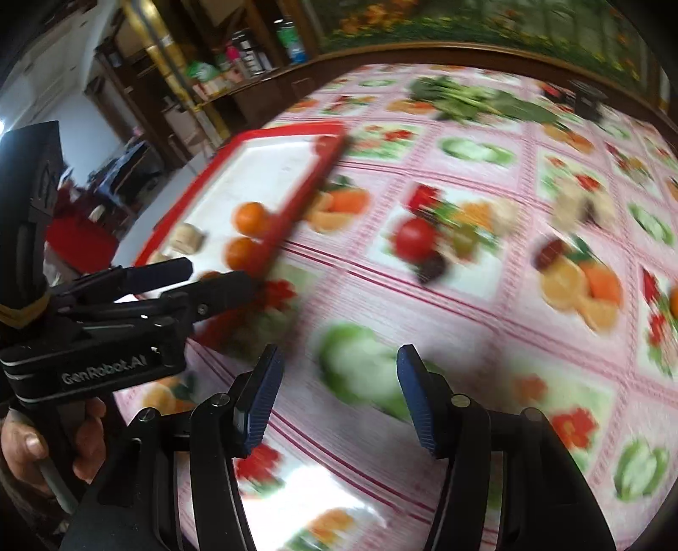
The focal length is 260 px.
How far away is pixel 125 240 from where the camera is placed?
7.690 ft

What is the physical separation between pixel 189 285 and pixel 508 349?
0.178 m

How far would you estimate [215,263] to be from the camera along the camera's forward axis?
0.246m

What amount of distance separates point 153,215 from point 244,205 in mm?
2948

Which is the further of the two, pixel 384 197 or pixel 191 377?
pixel 384 197

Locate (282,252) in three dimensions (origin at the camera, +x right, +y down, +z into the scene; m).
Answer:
(-0.049, -0.027, 0.229)

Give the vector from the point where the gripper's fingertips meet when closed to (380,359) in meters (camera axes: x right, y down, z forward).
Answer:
(0.025, 0.011, 0.025)

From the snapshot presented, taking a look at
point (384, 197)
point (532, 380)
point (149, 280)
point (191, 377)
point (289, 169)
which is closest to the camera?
point (532, 380)

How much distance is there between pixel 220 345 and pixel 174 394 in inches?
2.64

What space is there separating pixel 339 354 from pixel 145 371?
120 millimetres

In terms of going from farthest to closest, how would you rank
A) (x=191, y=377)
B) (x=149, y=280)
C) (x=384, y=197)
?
(x=384, y=197), (x=191, y=377), (x=149, y=280)

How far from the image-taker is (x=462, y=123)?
26.1 centimetres

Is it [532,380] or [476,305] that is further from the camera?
[476,305]

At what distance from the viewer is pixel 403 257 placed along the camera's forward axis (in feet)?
0.577

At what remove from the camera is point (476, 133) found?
24.3 cm

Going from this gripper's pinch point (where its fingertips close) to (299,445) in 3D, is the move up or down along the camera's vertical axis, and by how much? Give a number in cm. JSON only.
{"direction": "down", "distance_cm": 6.4}

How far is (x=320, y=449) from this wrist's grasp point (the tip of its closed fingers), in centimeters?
6.5

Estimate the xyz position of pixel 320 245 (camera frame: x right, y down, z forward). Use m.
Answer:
(-0.014, -0.032, 0.220)

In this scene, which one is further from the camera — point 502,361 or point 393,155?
point 393,155

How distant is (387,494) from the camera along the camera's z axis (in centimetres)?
10.7

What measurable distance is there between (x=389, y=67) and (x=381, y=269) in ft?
1.912

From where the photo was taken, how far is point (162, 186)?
109.25 inches

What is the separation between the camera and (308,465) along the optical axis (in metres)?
0.128

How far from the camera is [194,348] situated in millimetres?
201

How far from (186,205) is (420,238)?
320 mm

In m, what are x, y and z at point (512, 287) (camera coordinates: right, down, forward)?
(0.120, 0.003, 0.148)

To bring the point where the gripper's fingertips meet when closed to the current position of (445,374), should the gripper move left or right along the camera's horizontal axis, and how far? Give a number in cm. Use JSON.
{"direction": "right", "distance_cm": 6.2}
